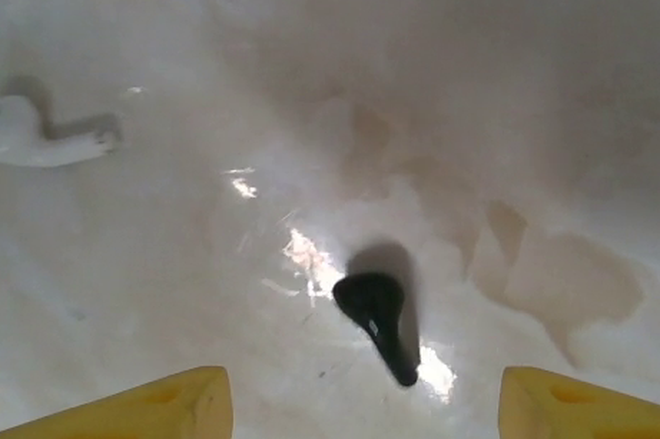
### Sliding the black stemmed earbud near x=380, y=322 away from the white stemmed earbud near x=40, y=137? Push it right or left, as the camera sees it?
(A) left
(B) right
(B) right

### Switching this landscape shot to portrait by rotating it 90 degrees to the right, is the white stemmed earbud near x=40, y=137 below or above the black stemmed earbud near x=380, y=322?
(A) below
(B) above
(B) above

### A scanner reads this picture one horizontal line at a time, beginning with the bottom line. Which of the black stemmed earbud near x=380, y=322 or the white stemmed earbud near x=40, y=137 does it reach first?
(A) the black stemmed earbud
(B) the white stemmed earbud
(A) the black stemmed earbud

